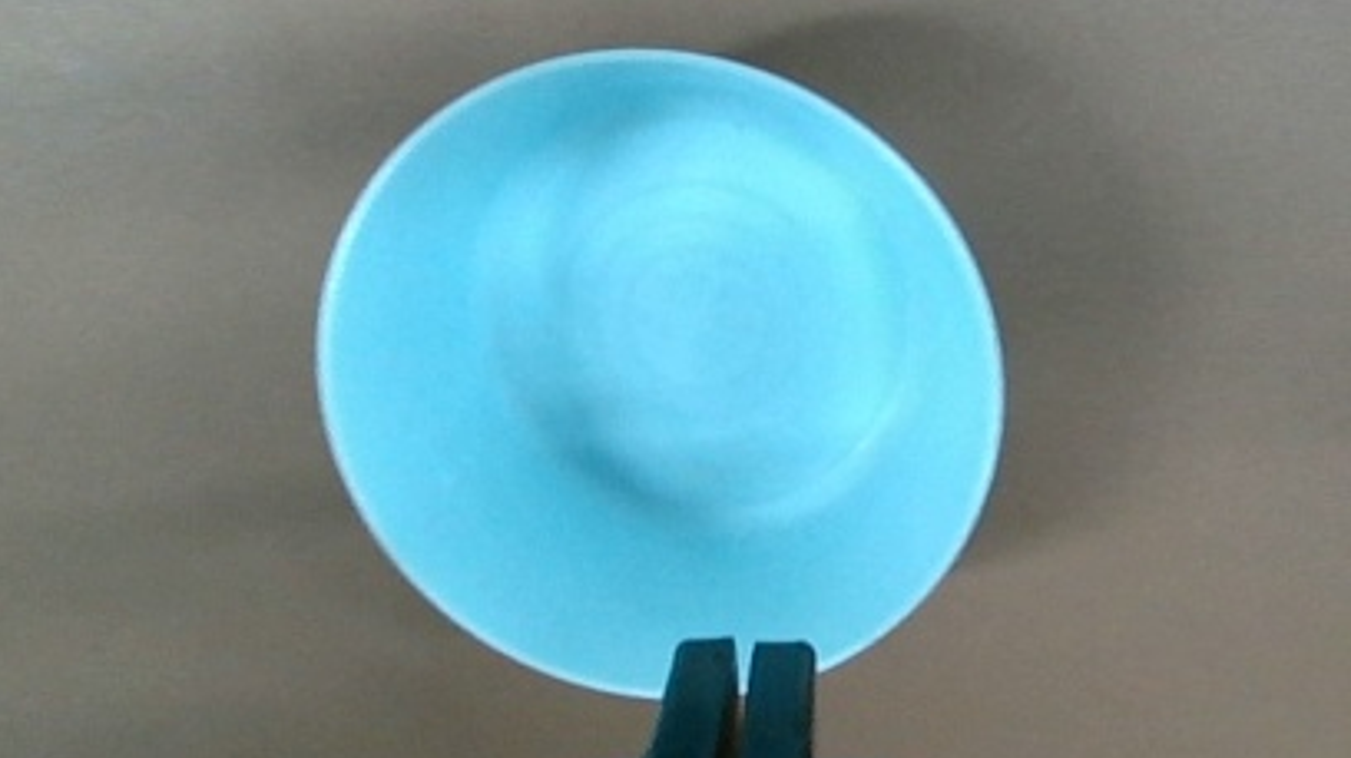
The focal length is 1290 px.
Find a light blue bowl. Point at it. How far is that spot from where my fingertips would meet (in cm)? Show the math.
Where the fingertips would meet: pixel (745, 713), depth ≈ 16.4 cm
Light blue bowl: pixel (663, 382), depth ≈ 26.0 cm
Forward = object depth - fingertip depth = 26.0 - 16.4 = 9.6 cm
Right of the fingertips ≈ -2.3 cm
Down from the fingertips ≈ -3.2 cm
Total distance = √(forward² + right² + down²) = √(9.6² + (-2.3)² + (-3.2)²) = 10.4 cm
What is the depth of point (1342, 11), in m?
0.236
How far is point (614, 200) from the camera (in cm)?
25.1
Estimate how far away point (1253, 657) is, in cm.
26.9
